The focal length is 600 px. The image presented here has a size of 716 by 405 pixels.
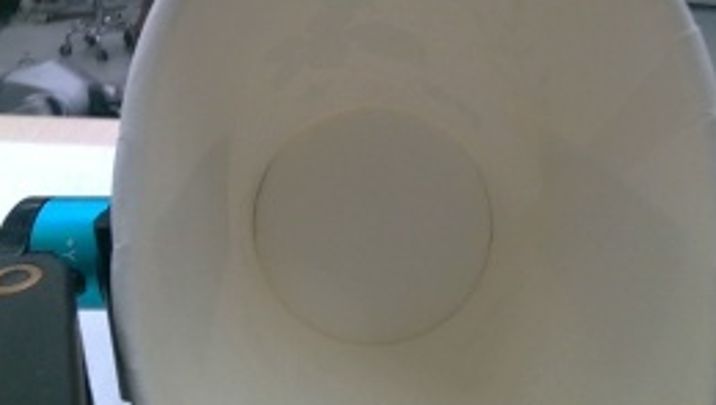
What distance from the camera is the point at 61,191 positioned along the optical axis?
441 millimetres

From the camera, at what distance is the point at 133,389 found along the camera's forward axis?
0.068 m

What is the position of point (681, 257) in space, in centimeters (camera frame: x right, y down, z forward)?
(4.2, 0.7, 8.1)

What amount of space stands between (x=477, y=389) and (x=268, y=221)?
0.047 metres

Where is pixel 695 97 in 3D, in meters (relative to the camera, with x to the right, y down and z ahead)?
(0.043, -0.014, 0.078)

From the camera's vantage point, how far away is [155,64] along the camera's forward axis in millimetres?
73

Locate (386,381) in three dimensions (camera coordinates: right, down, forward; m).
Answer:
(0.005, 0.031, 0.108)

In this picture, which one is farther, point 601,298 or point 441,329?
point 441,329

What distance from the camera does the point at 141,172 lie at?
0.072 m

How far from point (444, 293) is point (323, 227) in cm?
2.6

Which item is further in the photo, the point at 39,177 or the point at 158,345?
the point at 39,177

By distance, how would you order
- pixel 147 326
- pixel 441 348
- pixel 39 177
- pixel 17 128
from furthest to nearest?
pixel 17 128 > pixel 39 177 > pixel 441 348 > pixel 147 326

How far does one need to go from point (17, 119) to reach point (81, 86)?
1.621m

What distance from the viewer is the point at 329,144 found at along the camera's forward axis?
0.370 ft

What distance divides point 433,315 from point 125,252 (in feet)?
0.210

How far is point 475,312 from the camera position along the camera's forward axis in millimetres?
113

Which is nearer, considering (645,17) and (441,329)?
(645,17)

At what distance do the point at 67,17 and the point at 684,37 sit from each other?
152.40 inches

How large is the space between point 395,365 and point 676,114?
63mm

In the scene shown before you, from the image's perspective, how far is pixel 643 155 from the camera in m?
0.084

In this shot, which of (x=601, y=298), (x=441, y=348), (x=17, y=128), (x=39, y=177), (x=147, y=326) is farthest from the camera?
(x=17, y=128)

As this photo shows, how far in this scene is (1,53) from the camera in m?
2.855

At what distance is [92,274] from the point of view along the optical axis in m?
0.077
